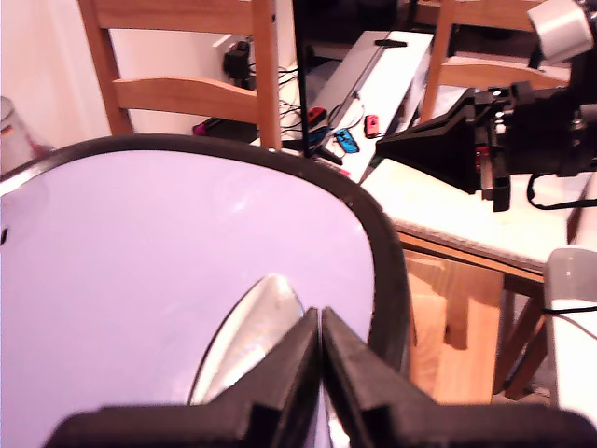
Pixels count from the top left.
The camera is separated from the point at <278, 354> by 0.10 meters.
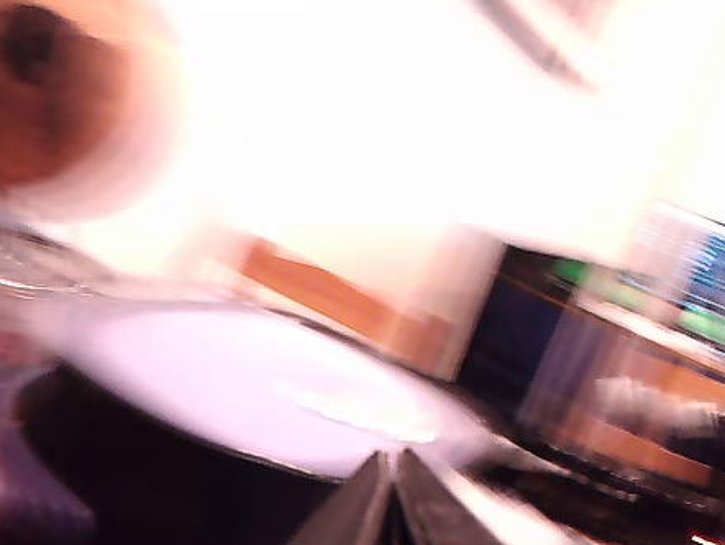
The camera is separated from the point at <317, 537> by 0.10 meters.
